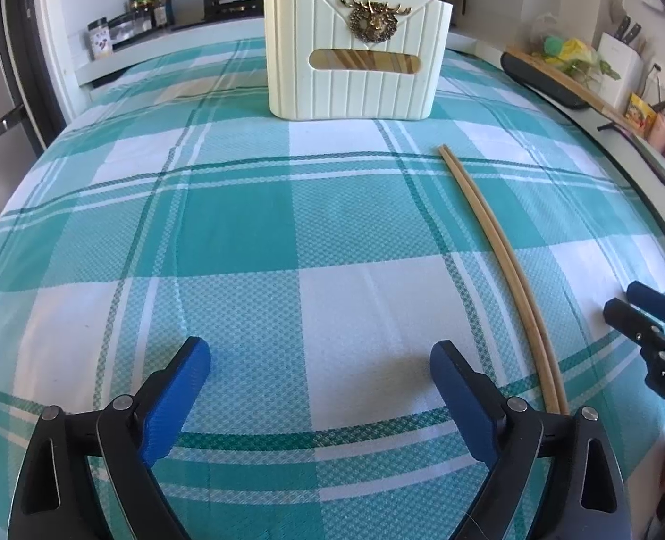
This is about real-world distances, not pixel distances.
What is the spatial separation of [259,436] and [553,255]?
20.3 centimetres

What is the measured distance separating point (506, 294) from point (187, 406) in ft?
0.515

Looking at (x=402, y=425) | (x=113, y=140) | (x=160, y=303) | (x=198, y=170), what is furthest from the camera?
(x=113, y=140)

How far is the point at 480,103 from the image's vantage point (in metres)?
0.310

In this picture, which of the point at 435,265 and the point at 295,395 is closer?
the point at 295,395

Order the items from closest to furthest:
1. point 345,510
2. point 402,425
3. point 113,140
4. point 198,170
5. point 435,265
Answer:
point 345,510 → point 402,425 → point 435,265 → point 198,170 → point 113,140

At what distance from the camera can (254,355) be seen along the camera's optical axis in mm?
113

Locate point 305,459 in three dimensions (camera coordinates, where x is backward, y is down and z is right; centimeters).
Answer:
(-9.0, 7.0, -0.9)

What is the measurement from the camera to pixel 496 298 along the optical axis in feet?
0.441

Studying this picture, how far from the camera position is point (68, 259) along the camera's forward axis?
0.429 feet

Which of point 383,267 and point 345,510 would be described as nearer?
point 345,510

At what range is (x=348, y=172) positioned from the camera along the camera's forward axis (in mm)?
187

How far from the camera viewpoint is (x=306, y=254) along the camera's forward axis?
14.5 cm

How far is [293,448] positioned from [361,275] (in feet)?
0.275

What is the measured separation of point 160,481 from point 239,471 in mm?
34

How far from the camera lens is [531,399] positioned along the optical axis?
0.103 metres

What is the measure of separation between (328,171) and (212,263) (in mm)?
98

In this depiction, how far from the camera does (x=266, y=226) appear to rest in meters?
0.155

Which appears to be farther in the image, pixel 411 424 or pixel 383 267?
pixel 383 267

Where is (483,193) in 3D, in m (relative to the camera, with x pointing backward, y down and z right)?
(-0.188, -0.055, 0.111)

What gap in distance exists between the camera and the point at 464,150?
0.222m

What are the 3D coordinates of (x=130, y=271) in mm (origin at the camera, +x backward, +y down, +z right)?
(-130, 2, -109)

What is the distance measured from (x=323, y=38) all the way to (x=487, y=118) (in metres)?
0.223
